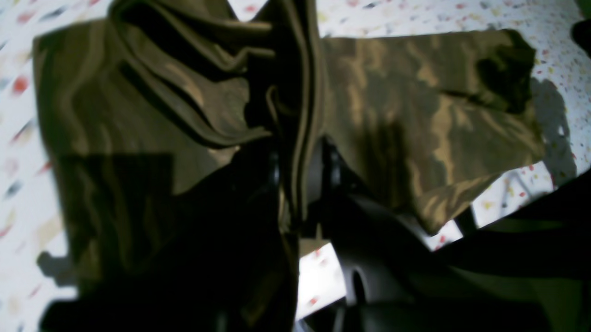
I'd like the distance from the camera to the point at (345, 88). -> About 229 mm
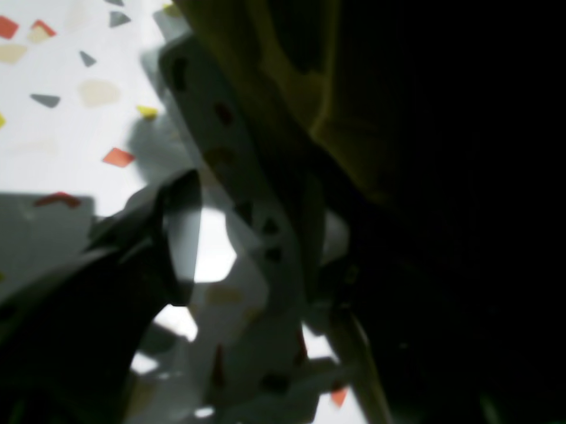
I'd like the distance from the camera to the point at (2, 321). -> About 48 mm
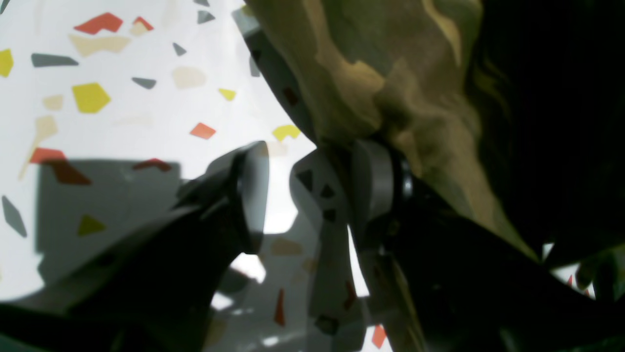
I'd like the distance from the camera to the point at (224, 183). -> About 82 mm
